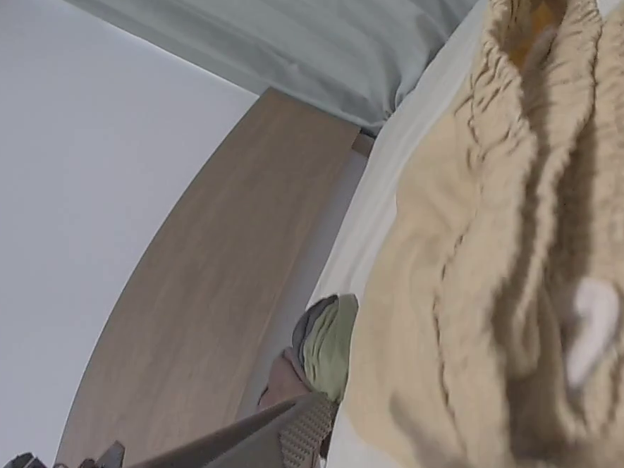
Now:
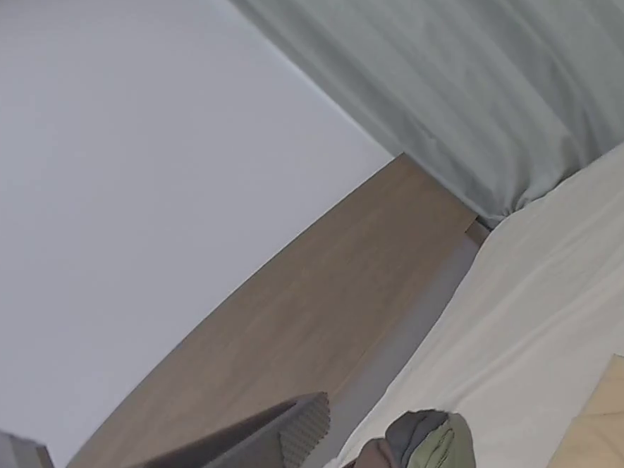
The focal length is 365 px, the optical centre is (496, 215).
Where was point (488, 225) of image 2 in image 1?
[372, 133]
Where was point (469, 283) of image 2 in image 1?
[361, 189]
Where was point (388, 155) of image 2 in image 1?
[254, 94]
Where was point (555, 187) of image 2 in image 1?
[425, 71]
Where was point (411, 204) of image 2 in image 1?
[288, 133]
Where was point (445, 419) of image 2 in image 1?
[333, 301]
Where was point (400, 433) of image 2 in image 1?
[299, 333]
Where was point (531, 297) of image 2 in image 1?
[401, 161]
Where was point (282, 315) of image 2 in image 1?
[185, 279]
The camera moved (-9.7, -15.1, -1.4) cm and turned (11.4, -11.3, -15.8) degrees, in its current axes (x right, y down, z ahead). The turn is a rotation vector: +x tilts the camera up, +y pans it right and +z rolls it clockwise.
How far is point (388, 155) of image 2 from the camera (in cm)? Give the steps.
Match in image 1: (254, 94)
Lens distortion: too large to triangulate
Estimated depth ≈ 144.5 cm
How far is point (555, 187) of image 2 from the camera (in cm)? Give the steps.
Match in image 1: (425, 71)
Lens distortion: too large to triangulate
Estimated depth ≈ 121.2 cm
